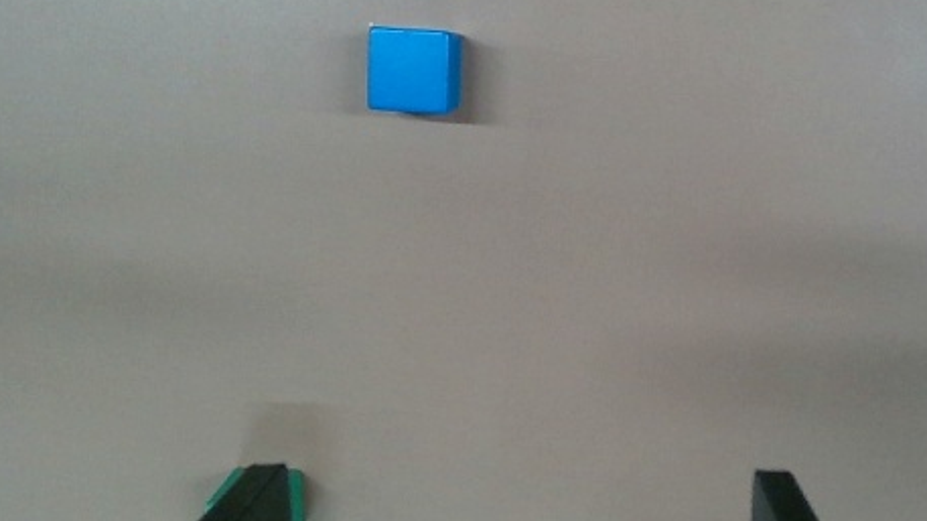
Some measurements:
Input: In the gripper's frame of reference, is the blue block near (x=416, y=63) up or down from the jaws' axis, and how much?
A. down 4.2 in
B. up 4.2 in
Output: B. up 4.2 in
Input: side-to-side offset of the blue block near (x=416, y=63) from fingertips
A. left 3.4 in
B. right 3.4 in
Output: A. left 3.4 in
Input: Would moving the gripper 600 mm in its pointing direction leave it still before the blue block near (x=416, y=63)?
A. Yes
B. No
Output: B. No
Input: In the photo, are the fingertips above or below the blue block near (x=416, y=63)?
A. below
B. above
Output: A. below
